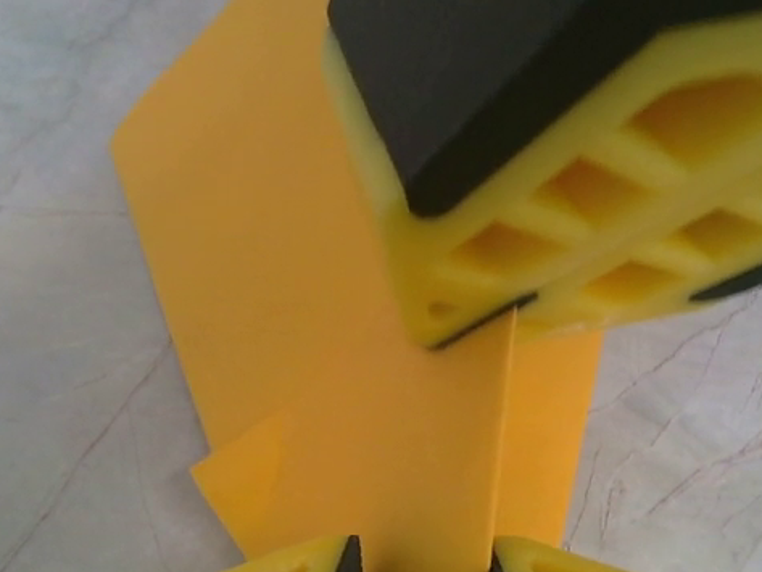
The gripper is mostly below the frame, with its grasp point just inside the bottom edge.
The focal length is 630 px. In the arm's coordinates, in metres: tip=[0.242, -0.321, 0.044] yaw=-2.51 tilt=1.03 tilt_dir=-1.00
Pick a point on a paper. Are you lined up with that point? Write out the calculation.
Paper: pixel (279, 265)
Going straight down, the gripper lands at: (420, 570)
Offset right in the picture: about -0.027 m
Offset up in the picture: about 0.059 m
Picture right, in the arm's axes = (cos(yaw), sin(yaw)) = (cos(-2.51), sin(-2.51)) = (-0.807, -0.590)
Picture up, in the arm's axes = (-sin(yaw), cos(yaw)) = (0.590, -0.807)
Move = offset right * picture right + offset up * picture up = -0.027 * (-0.807, -0.590) + 0.059 * (0.590, -0.807) = (0.057, -0.032) m
Goal = tip + move = (0.242, -0.321) + (0.057, -0.032) = (0.299, -0.353) m
Length of the move = sqrt(0.057^2 + (-0.032)^2) = 0.065 m
Lined up (within 0.02 m)? 0.065 >= 0.02, so no
